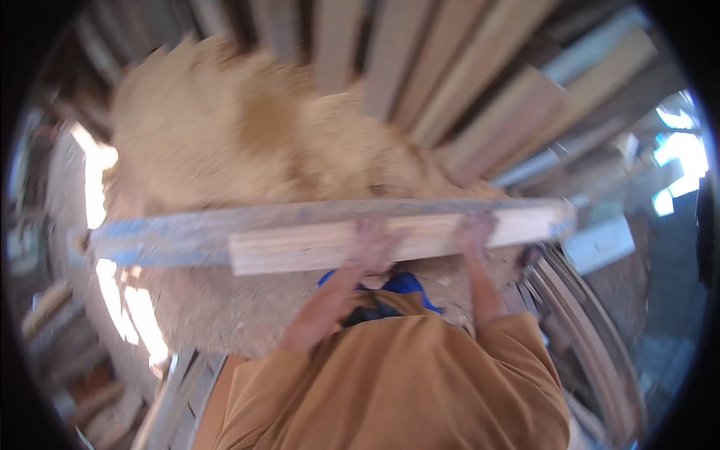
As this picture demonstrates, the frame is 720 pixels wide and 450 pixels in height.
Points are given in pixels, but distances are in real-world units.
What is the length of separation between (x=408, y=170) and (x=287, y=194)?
1.841 ft

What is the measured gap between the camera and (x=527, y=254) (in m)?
1.316

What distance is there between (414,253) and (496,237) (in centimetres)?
27.4

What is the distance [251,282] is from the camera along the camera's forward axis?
1.278 metres

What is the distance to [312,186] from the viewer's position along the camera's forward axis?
0.840 metres

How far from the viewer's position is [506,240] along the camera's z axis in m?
0.615

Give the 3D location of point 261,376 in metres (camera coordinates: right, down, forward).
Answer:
(-0.134, 0.200, 0.245)

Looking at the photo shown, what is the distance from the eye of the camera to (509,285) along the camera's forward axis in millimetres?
1419

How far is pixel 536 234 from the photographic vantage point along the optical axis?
0.647 metres

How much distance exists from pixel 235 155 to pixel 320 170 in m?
0.319

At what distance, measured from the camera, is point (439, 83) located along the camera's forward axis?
2.106 feet

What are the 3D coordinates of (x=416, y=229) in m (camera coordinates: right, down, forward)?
(0.144, 0.001, 0.588)

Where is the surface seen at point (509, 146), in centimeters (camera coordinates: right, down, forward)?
(66.3, -36.4, 82.5)

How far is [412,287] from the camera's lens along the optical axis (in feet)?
2.508

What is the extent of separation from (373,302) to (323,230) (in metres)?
0.222

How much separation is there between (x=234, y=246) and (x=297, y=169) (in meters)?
0.365

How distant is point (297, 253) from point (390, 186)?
591 millimetres

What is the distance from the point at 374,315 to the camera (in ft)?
1.499
